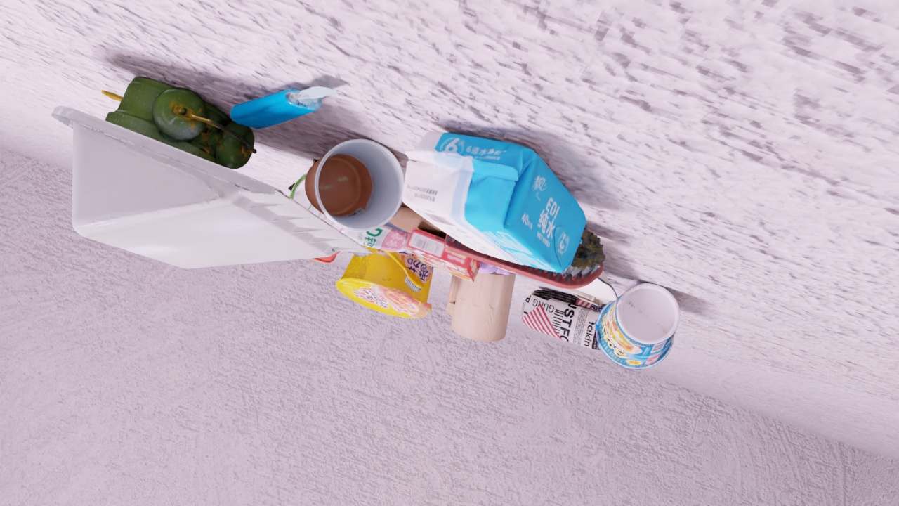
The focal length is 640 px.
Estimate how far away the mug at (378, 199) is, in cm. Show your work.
Edges: (358, 138), (358, 231)
Actual size across the view ≈ 8.6 cm
Size in pixels = 231 - 138 = 93 px
Depth = focal length · actual size / size in pixels = 640 · 8.6 / 93 = 59.2 cm
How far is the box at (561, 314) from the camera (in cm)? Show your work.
Edges: (523, 304), (595, 327)
Actual size across the view ≈ 12.8 cm
Size in pixels = √((595 - 523)² + (327 - 304)²) = 76 px
Depth = focal length · actual size / size in pixels = 640 · 12.8 / 76 = 107.8 cm
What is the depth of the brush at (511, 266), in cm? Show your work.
Edges: (450, 250), (603, 270)
Actual size across the view ≈ 14.1 cm
Size in pixels = √((603 - 450)² + (270 - 250)²) = 154 px
Depth = focal length · actual size / size in pixels = 640 · 14.1 / 154 = 58.6 cm
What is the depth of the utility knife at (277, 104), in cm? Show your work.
Edges: (233, 121), (336, 90)
Actual size across the view ≈ 8.3 cm
Size in pixels = √((336 - 233)² + (121 - 90)²) = 108 px
Depth = focal length · actual size / size in pixels = 640 · 8.3 / 108 = 49.2 cm
